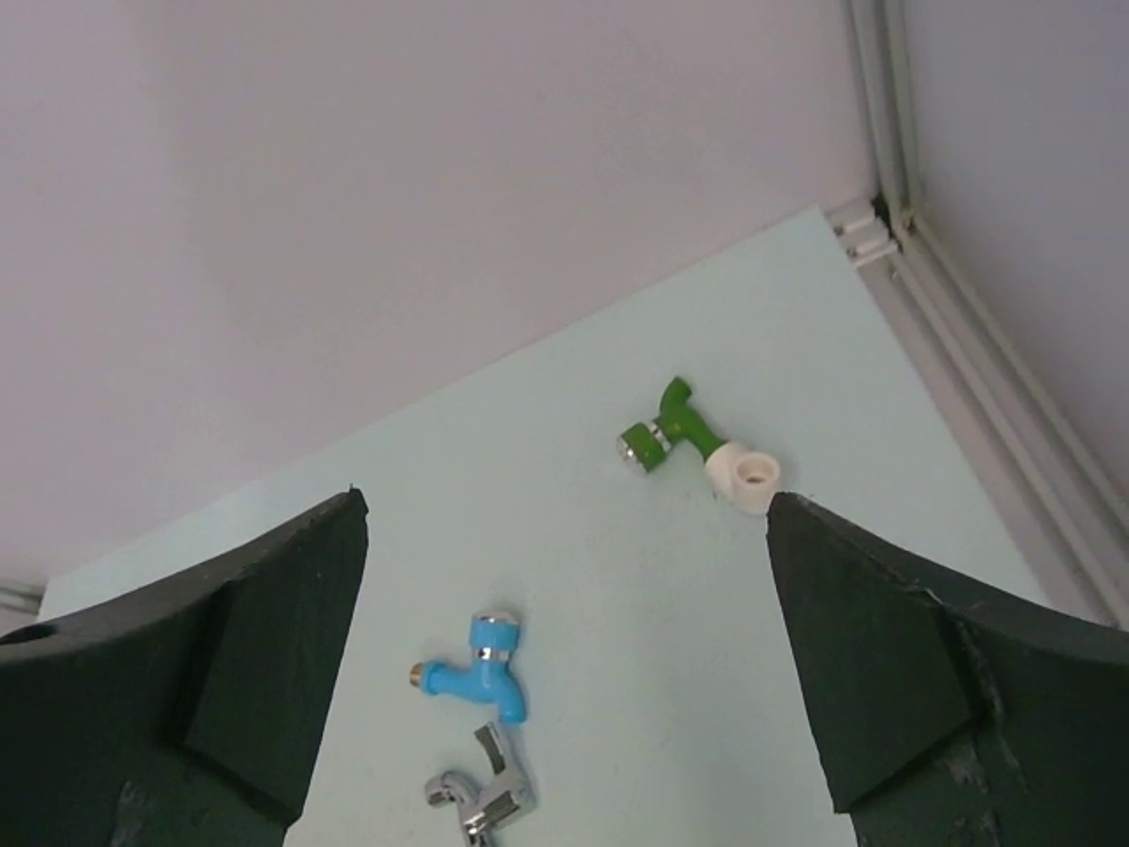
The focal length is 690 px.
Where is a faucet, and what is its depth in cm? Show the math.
Pixel: (487, 680)
Opposite edges: (466, 699), (501, 610)
Size in pixels = sqrt((501 - 466)**2 + (699 - 610)**2) = 96 px
Real size ~ 7.3 cm
Depth = focal length * real size / size in pixels = 690 * 7.3 / 96 = 52.5 cm
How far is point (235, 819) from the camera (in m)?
0.093
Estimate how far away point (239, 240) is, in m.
0.562
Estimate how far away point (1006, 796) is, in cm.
6.9
